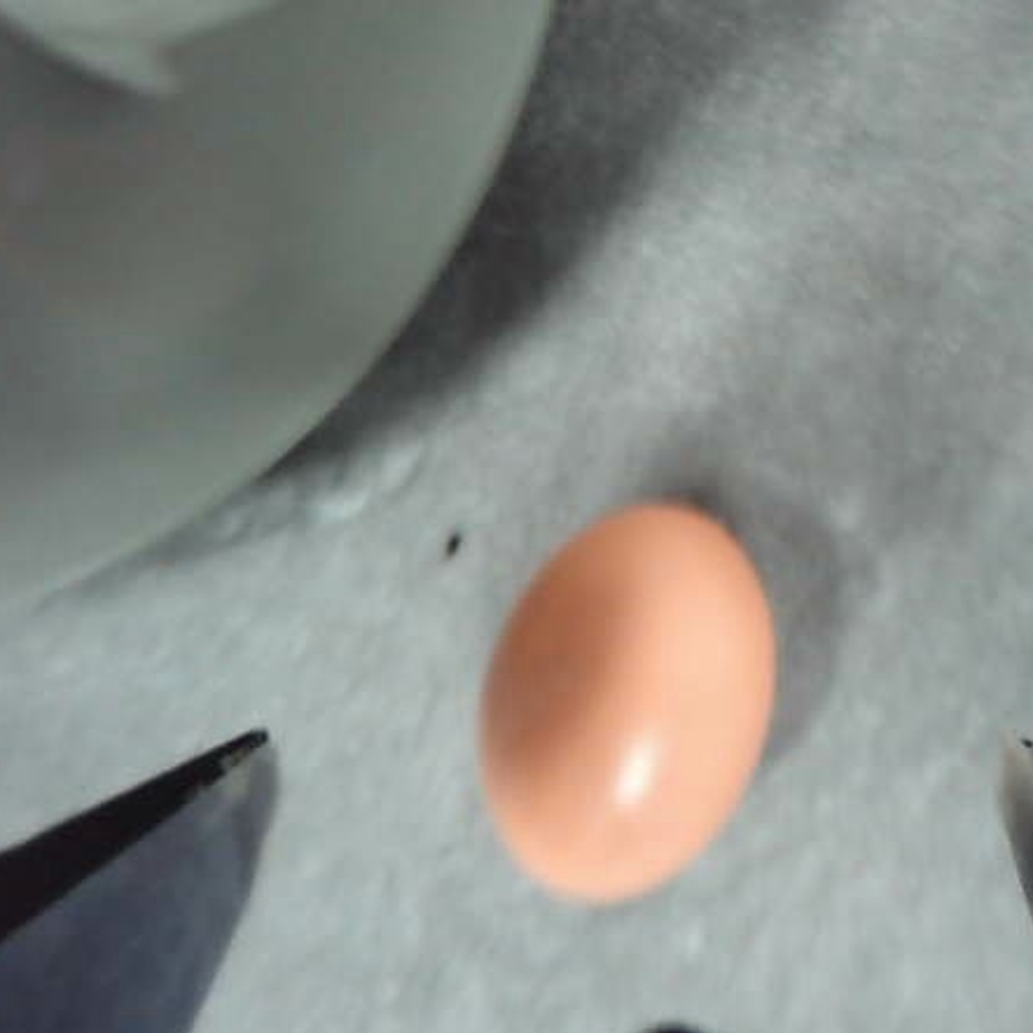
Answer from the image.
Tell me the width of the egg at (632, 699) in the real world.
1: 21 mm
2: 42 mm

2

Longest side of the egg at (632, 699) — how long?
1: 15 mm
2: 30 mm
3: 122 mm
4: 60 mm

4

